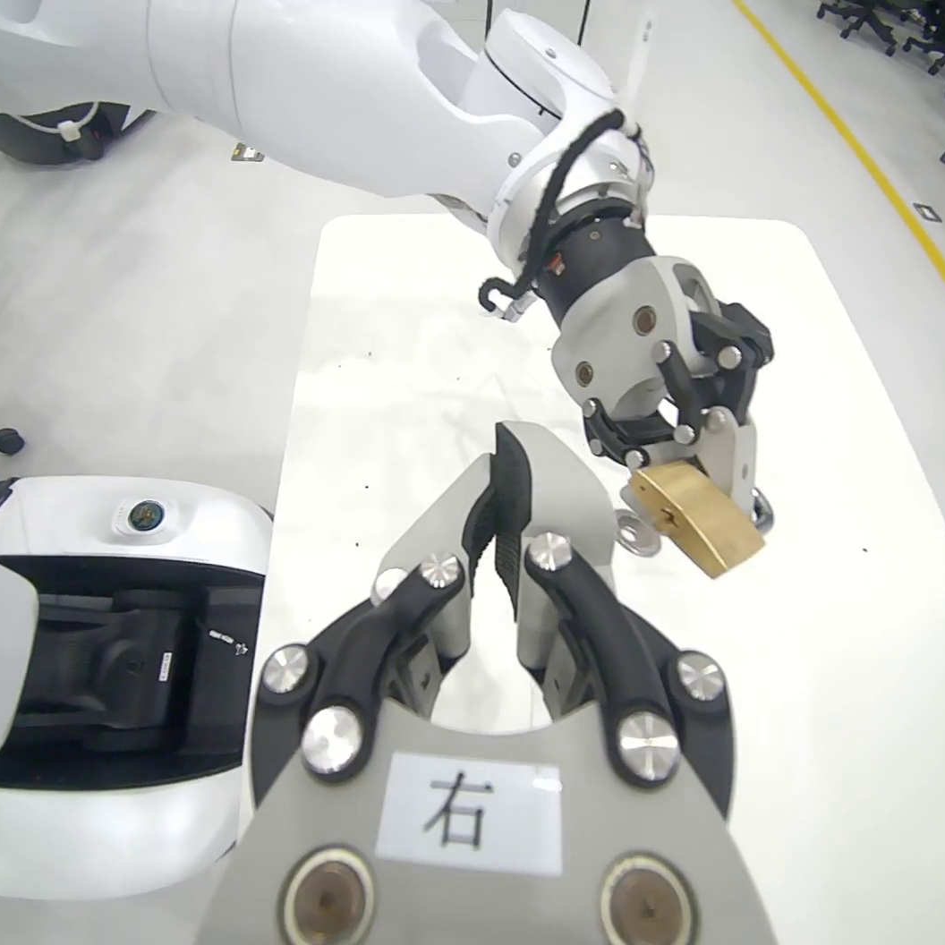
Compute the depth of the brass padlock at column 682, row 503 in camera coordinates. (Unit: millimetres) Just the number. 152
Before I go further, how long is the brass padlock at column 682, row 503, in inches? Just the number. 1.8
